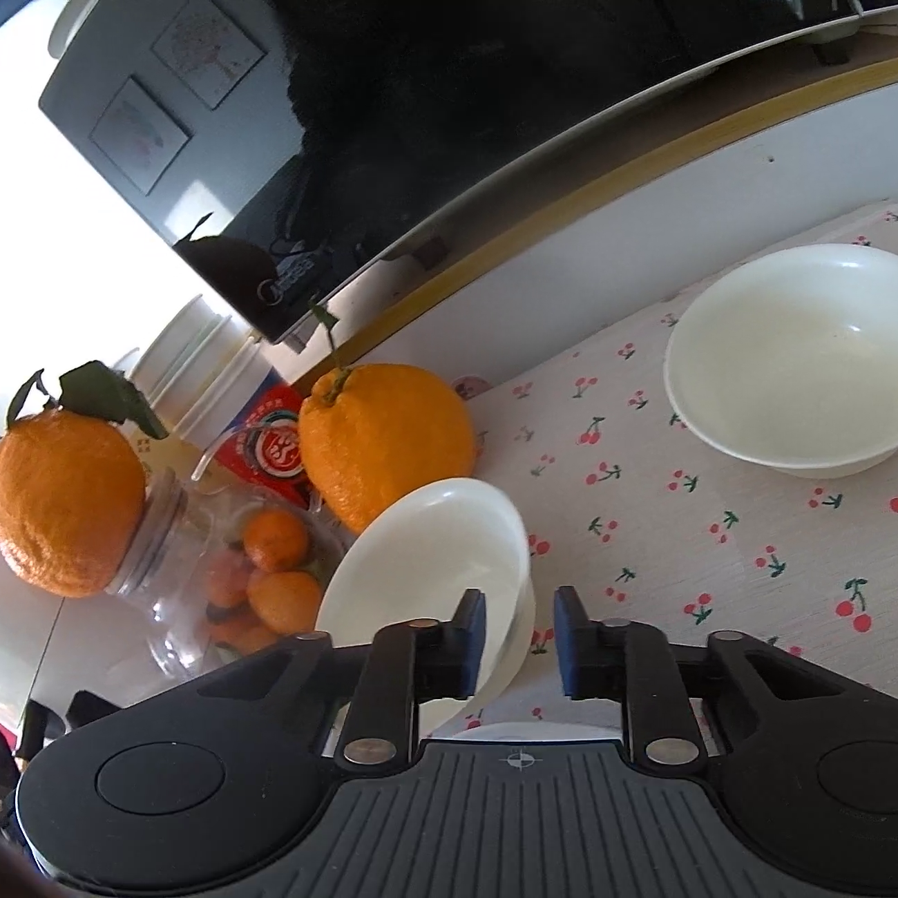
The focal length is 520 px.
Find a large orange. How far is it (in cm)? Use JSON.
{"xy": [396, 432], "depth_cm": 23.8}
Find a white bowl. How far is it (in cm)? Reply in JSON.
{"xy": [814, 360], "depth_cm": 19.3}
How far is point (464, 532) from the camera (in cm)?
19.7
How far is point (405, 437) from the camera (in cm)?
24.0
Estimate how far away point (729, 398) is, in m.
0.193
